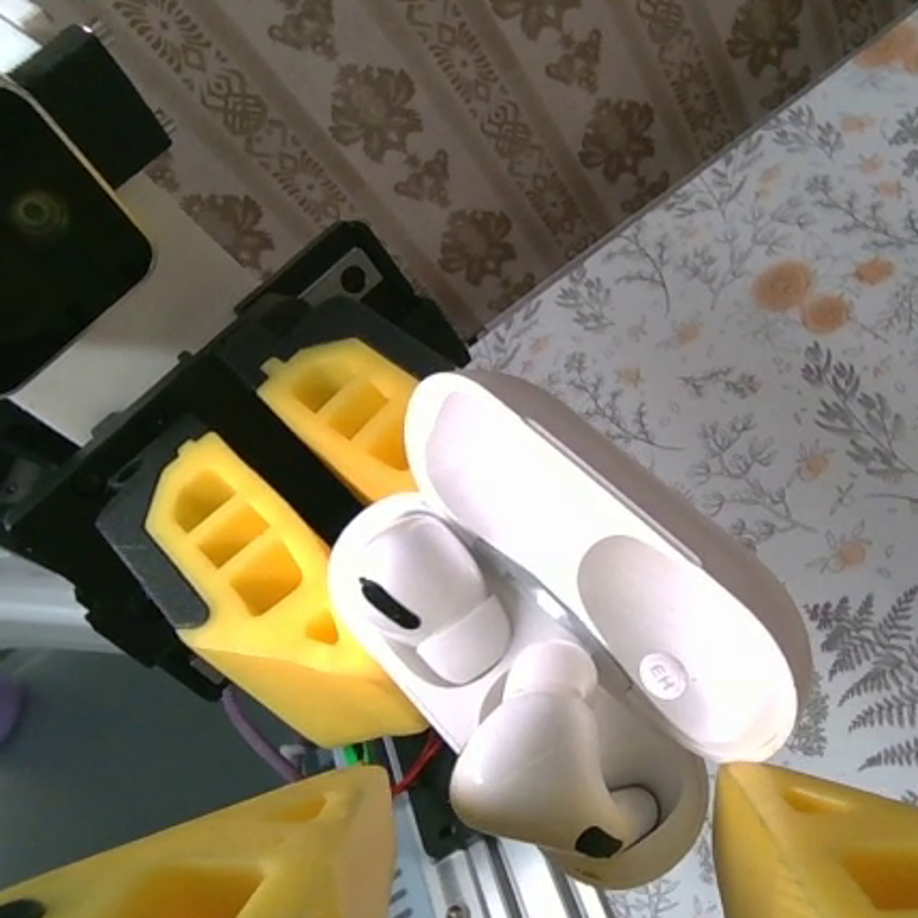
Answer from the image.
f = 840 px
Prompt: How long is the lid in actual size?
Response: 57mm

Prompt: The lid width?
Response: 18mm

Prompt: Let me know the depth of the lid.
Response: 88mm

